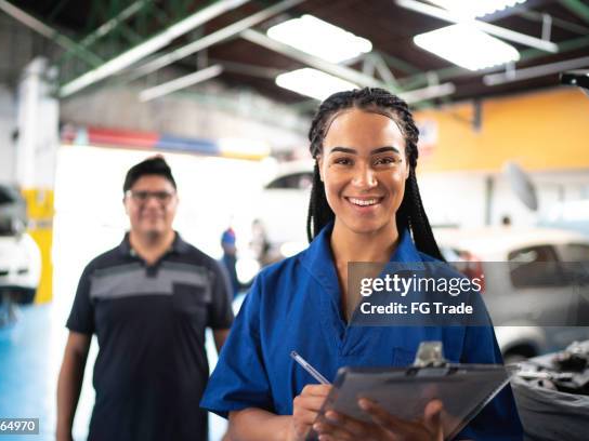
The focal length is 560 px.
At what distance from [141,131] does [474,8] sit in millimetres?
7558

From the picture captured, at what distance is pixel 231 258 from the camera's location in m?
7.18

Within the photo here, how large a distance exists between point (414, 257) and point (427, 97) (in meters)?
10.7

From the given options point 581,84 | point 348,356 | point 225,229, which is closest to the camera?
point 348,356

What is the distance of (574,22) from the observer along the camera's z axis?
25.0ft

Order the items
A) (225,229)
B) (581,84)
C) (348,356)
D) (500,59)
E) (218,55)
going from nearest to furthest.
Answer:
(348,356), (581,84), (225,229), (500,59), (218,55)

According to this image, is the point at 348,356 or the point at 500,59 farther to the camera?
the point at 500,59

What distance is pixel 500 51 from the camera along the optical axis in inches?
326

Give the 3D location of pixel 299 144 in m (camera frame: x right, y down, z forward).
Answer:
(0.13, -2.01, 14.80)

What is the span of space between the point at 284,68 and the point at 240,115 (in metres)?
2.87

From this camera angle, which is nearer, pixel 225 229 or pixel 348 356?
pixel 348 356

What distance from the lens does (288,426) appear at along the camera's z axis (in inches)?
40.6

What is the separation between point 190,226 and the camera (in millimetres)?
13386

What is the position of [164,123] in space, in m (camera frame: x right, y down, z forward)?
(-2.87, -2.13, 12.33)

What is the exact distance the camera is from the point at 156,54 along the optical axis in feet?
32.5

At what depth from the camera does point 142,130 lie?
39.2 feet

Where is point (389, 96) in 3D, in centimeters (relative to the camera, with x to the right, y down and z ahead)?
(19, -25, 116)

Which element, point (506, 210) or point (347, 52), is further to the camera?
point (506, 210)

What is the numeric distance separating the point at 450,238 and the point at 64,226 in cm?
910

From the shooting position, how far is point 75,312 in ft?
6.23

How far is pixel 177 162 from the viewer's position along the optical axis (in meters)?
12.6

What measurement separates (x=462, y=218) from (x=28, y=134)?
8811mm

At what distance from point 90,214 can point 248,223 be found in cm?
451
